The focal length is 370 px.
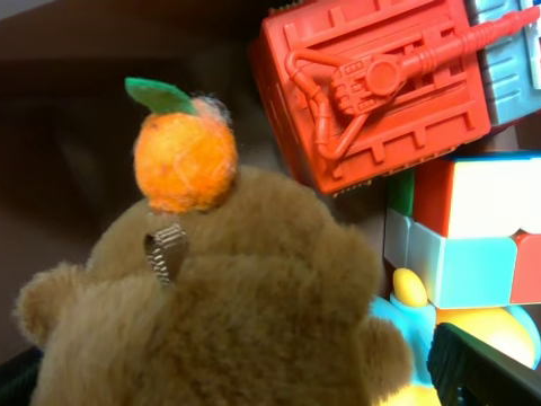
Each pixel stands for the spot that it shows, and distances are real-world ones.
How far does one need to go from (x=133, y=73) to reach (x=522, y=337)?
0.165 metres

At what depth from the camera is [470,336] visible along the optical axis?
82 mm

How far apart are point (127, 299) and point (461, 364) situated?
0.235 ft

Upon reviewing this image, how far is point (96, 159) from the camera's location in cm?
15.4

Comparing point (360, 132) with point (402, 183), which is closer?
point (360, 132)

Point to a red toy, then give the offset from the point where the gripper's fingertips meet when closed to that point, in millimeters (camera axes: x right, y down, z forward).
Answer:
[379, 84], offset (26, -64, -4)

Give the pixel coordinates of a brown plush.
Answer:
(221, 305)

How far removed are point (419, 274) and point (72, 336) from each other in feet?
0.374

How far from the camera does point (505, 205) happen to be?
0.116 meters

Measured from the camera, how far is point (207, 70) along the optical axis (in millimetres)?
148

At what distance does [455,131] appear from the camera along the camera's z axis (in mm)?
100

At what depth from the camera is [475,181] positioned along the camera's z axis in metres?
0.114

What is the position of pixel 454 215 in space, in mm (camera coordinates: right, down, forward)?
(59, 4, 117)

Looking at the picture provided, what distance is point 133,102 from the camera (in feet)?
0.489

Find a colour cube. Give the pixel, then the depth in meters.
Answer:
[508, 230], 0.118 meters

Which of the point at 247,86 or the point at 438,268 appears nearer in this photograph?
the point at 438,268

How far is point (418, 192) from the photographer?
0.445ft

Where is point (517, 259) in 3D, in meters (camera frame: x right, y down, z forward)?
(0.082, 0.019, 0.120)

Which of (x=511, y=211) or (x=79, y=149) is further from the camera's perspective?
(x=79, y=149)
